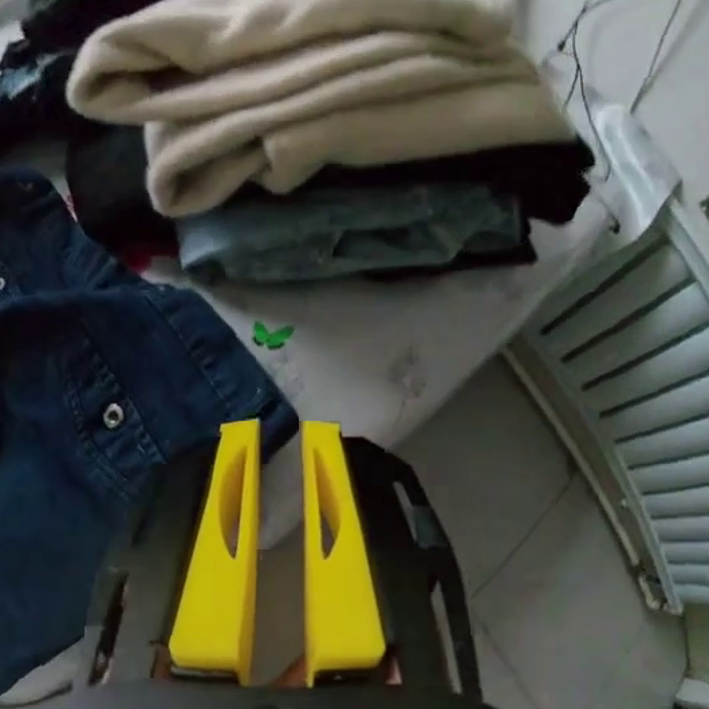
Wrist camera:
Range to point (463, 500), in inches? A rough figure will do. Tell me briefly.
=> 47 inches from the camera.
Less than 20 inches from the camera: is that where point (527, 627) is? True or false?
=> False
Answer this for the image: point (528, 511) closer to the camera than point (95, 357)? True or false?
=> False
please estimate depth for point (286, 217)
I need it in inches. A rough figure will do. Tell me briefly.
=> 12 inches or so.
